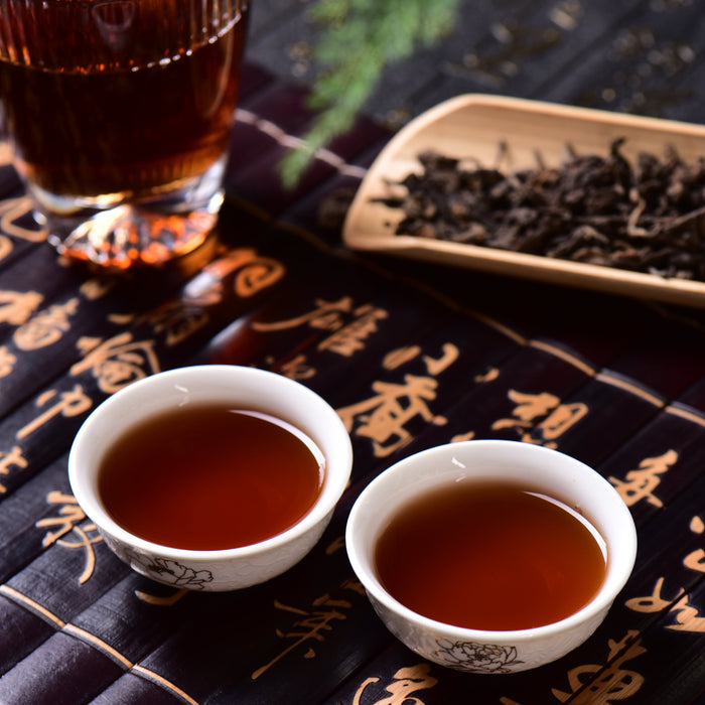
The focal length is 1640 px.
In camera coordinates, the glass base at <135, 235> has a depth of 489 mm.
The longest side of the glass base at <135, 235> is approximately 49 mm.
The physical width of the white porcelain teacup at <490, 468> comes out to 66 mm.
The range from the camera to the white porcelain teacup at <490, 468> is 391 mm.
